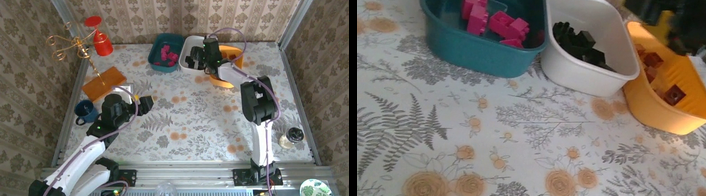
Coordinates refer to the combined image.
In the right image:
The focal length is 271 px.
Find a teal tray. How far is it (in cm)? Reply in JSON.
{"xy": [473, 52], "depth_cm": 33.5}
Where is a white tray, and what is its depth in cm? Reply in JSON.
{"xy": [583, 77], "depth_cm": 41.0}
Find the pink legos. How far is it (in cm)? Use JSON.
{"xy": [477, 19], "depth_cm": 39.2}
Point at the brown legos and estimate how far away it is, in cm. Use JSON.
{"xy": [673, 93], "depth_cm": 53.1}
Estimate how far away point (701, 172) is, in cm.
46.5
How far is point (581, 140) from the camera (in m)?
0.384
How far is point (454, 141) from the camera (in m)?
0.299
